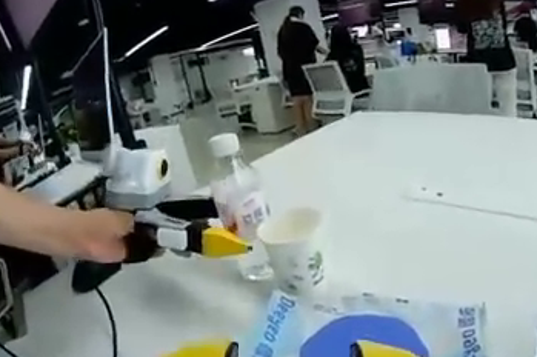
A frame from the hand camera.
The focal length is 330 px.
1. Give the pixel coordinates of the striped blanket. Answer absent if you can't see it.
absent
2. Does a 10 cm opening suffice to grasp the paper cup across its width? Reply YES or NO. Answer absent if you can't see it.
YES.
